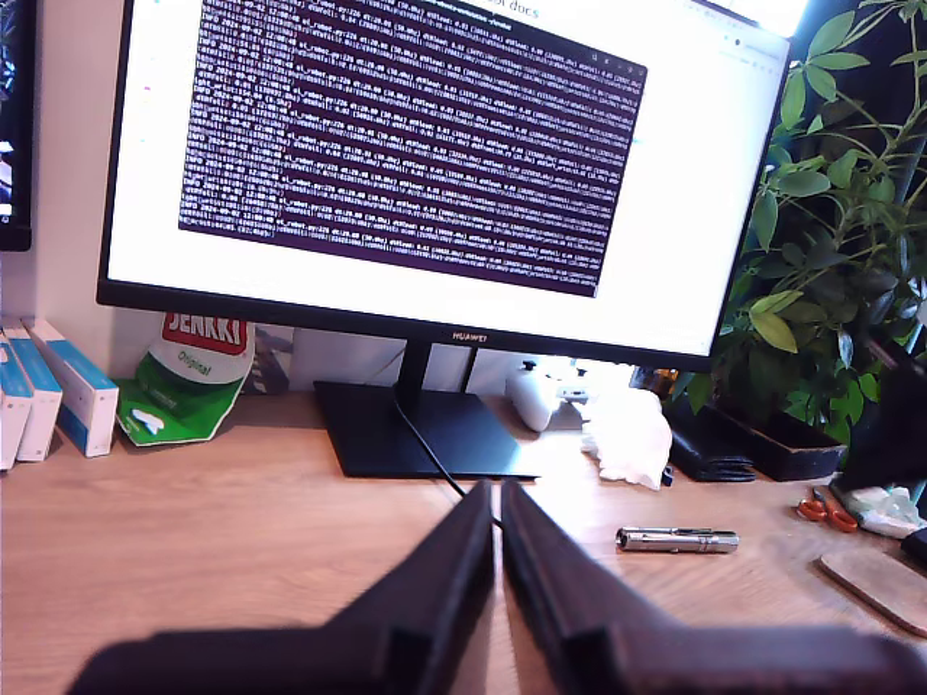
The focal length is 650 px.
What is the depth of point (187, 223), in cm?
45.7
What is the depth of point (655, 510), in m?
0.603
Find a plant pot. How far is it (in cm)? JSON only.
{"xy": [787, 449], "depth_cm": 73.4}
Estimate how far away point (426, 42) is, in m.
0.486
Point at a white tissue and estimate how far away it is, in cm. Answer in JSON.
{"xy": [626, 433], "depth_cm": 67.5}
